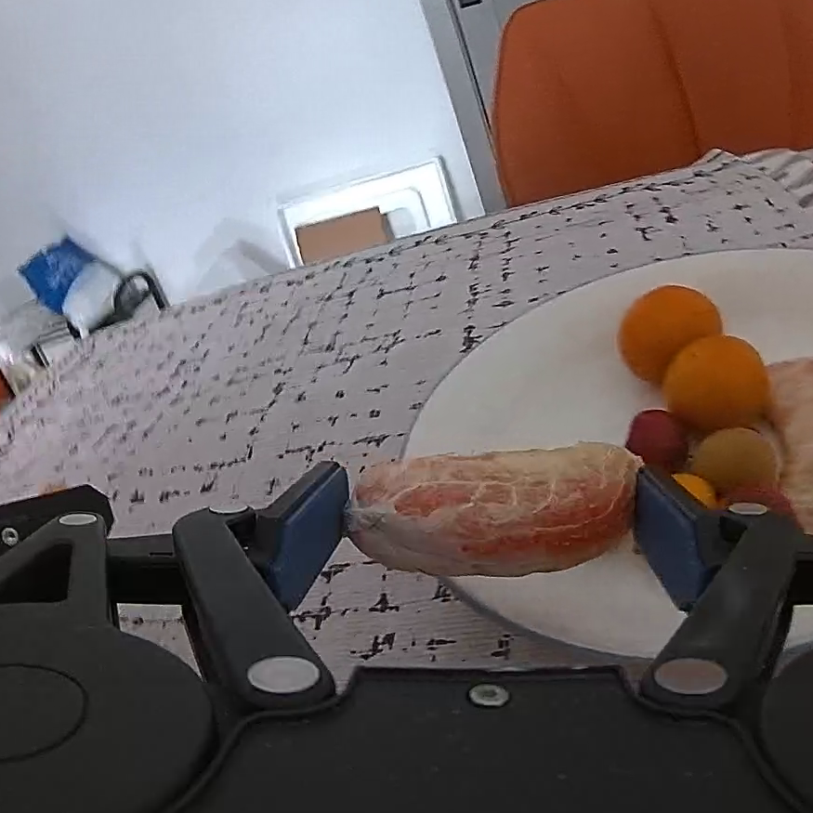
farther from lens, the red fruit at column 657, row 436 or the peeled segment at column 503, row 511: red fruit
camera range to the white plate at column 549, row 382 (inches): 10.9
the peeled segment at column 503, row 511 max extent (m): 0.052
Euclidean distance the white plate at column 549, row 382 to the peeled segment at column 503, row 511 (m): 0.161
